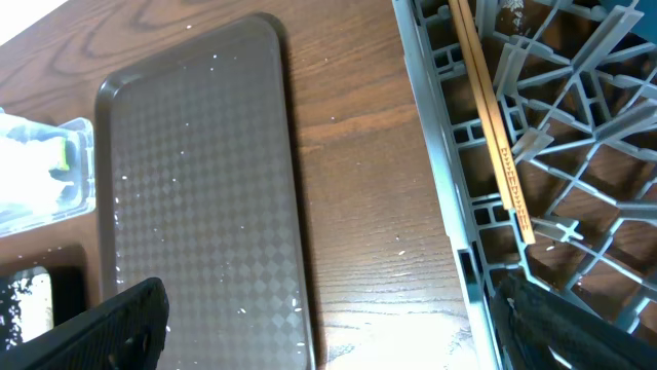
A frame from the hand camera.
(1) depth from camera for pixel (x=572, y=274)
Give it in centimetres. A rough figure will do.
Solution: 24 cm or so.
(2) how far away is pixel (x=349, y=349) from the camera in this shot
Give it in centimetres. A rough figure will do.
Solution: 31 cm or so.
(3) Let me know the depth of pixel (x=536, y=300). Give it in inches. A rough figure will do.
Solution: It's roughly 3 in from the lens.
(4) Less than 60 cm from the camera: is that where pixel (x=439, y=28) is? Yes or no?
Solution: yes
